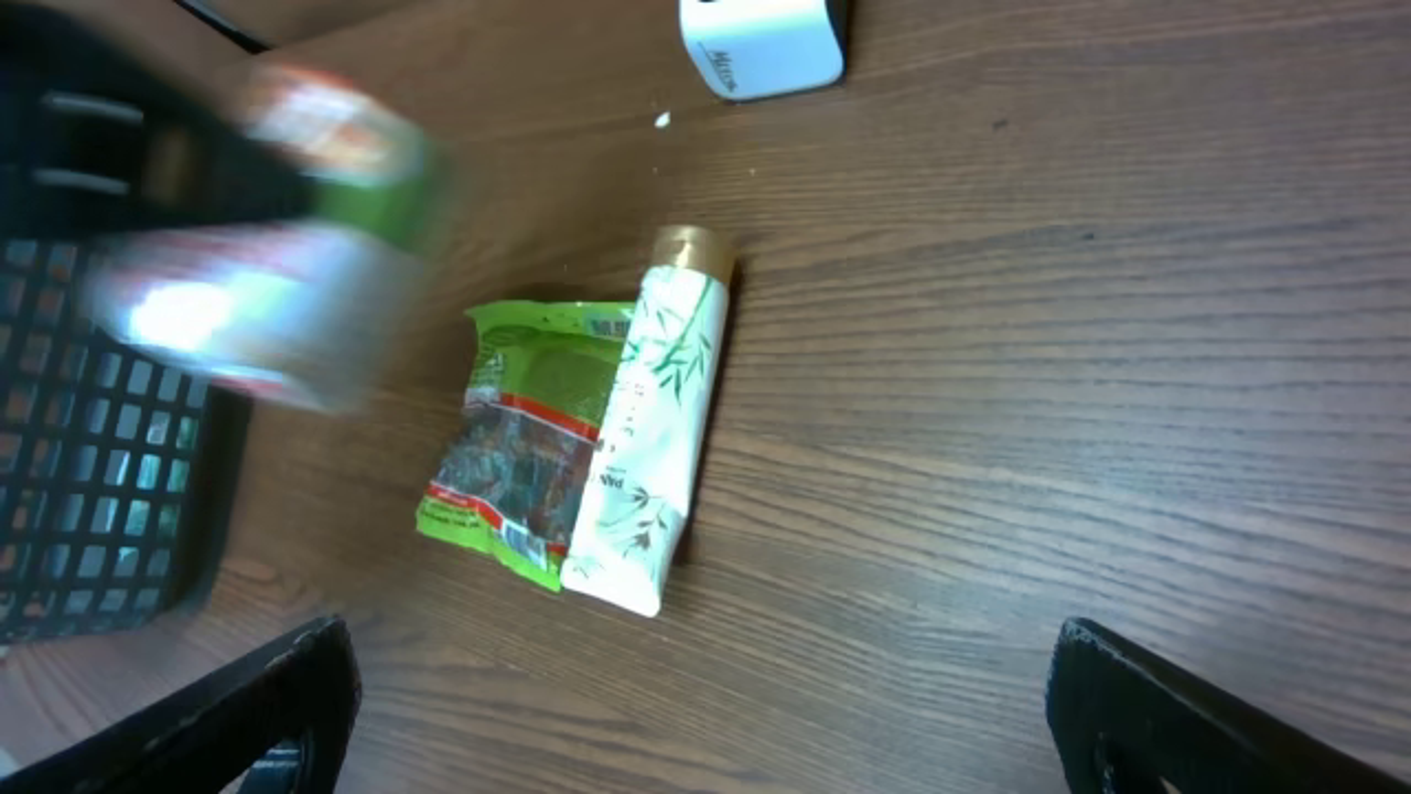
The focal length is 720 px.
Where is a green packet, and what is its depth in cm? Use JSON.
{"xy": [501, 497], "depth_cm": 43.3}
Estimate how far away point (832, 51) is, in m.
0.404
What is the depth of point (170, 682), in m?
0.608
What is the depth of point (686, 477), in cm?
38.8
